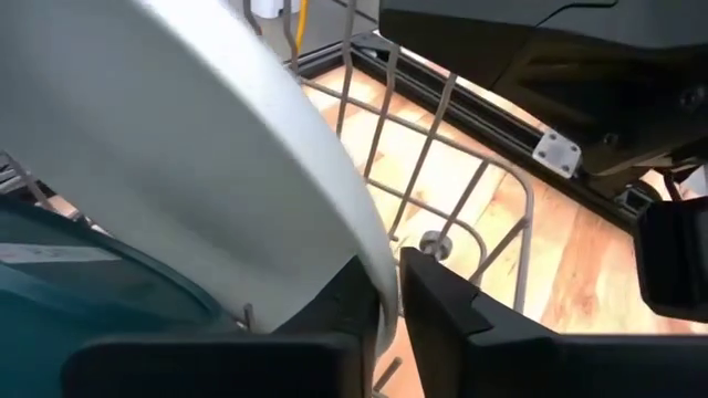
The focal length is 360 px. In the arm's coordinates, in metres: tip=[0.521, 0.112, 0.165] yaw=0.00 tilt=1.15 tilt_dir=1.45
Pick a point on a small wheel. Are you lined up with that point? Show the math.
Small wheel: at (428, 239)
Going straight down, the gripper lands: below the image
Error right in the image ~ 0.087 m
Error up in the image ~ 0.132 m
Image right, in the arm's axes = (cos(yaw), sin(yaw)) = (cos(0.00), sin(0.00)) = (1.000, 0.000)
Image up, in the arm's axes = (-sin(yaw), cos(yaw)) = (0.000, 1.000)
Move = error right * image right + error up * image up = 0.087 * (1.000, 0.000) + 0.132 * (0.000, 1.000) = (0.087, 0.132) m
New position = tip + move = (0.521, 0.112) + (0.087, 0.132) = (0.608, 0.244) m
Length of the move = sqrt(0.087**2 + 0.132**2) = 0.158 m
Lined up (within 0.02 m)? 0.158 >= 0.02, so no
